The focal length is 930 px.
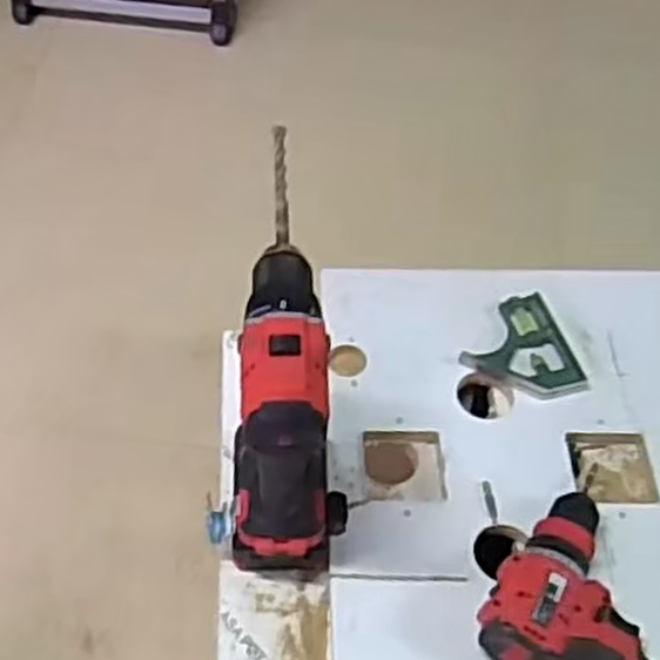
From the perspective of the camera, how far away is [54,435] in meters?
1.061

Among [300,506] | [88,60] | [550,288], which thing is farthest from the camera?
[88,60]

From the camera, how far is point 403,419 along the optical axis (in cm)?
81.2

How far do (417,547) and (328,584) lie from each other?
0.253ft

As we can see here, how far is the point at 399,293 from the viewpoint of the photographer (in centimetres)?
88.2

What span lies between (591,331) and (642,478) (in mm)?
142

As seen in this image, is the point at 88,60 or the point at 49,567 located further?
the point at 88,60

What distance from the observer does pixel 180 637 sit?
0.919 meters

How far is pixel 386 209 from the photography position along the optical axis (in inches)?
51.89

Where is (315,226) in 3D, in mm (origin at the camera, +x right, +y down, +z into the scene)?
(-23, -144, 1317)

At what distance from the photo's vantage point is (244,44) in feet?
4.634

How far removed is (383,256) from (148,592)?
58.4cm

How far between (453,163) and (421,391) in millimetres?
560

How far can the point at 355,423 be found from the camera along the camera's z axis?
0.811 metres

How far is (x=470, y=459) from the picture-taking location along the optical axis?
0.794m

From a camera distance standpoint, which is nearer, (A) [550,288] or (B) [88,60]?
(A) [550,288]

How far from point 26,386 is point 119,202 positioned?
0.989 ft

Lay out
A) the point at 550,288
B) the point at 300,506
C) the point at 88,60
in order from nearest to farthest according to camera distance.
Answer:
the point at 300,506 → the point at 550,288 → the point at 88,60

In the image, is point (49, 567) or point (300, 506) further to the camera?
point (49, 567)

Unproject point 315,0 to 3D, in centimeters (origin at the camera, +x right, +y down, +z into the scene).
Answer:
(-2.6, -50.5, 145.4)

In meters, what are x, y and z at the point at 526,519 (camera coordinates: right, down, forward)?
(0.155, 0.152, 0.764)

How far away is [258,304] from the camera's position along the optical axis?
61.1 cm

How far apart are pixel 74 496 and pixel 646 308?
0.617 meters
